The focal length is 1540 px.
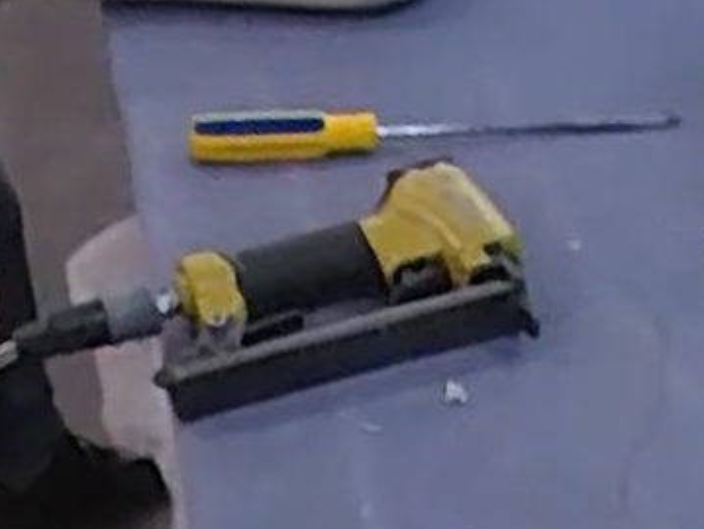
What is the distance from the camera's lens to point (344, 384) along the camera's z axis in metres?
0.747

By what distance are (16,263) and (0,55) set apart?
26.5 centimetres

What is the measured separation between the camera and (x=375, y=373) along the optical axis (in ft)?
2.471

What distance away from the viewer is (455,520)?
0.678 metres

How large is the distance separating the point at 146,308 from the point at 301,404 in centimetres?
11.4

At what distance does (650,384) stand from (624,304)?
7.8 cm

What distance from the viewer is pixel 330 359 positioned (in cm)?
75.7

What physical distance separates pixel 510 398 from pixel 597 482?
0.071 m

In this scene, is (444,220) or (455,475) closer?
(455,475)

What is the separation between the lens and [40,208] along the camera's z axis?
5.126ft

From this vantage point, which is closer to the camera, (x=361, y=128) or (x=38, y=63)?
(x=361, y=128)

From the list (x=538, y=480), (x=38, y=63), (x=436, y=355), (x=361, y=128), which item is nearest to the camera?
(x=538, y=480)

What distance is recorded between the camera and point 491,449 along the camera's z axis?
0.713 meters

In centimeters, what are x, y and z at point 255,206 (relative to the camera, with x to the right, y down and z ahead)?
(-6.0, -3.6, 96.5)

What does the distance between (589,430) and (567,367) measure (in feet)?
0.175

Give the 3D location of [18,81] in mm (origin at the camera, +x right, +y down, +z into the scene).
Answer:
(-321, -177, 1483)

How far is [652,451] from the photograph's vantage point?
2.303ft

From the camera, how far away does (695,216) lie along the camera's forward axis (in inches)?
40.11

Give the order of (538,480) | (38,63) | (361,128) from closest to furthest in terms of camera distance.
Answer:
(538,480) → (361,128) → (38,63)

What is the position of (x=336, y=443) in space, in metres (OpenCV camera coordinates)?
(-0.007, 0.083, 0.718)

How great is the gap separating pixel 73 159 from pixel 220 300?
2.470 feet

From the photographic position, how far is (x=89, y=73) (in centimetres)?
138.9

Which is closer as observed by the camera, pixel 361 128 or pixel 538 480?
pixel 538 480
